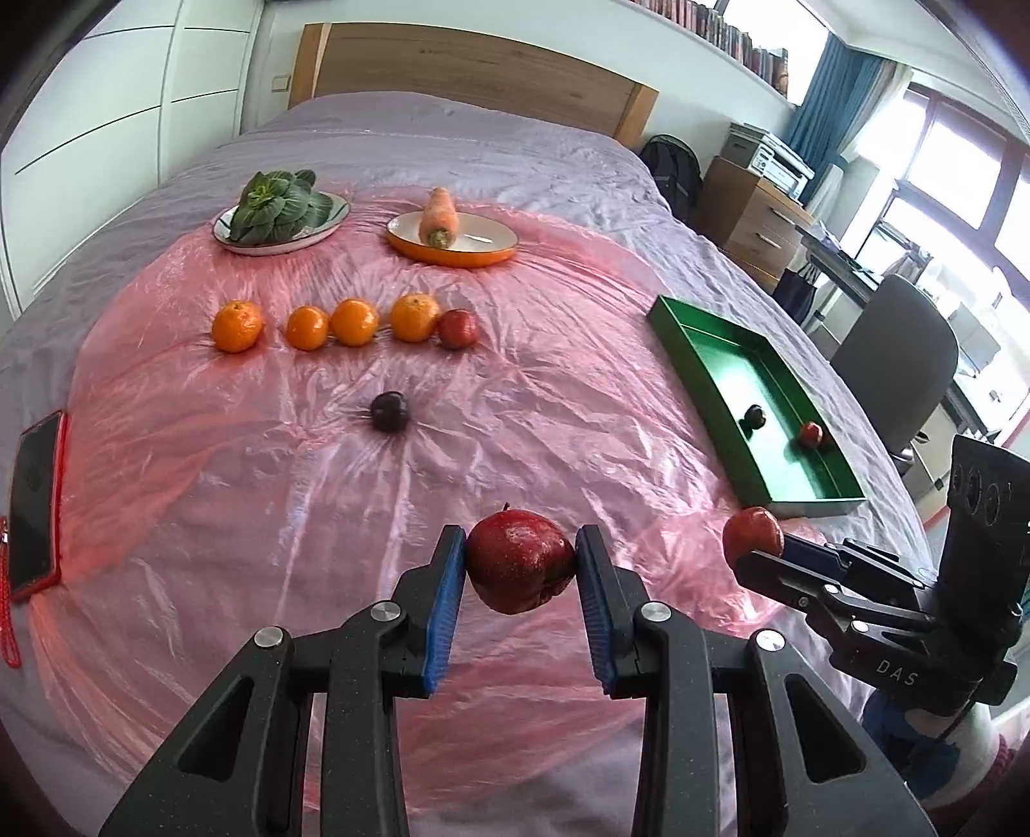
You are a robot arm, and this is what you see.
- I want to know how far the pink plastic sheet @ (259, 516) is from the camera. Tell me briefly.
- The pink plastic sheet sits 182 mm from the camera.
- The dark red apple width? Use a full sentence.
- A grasp on the dark red apple requires a jaw opening of about 32 mm.
- From where the camera stands, is the dark red apple or the bed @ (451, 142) closer? Use a full sentence.
- Weighing the dark red apple against the bed for camera distance, the nearer is the dark red apple.
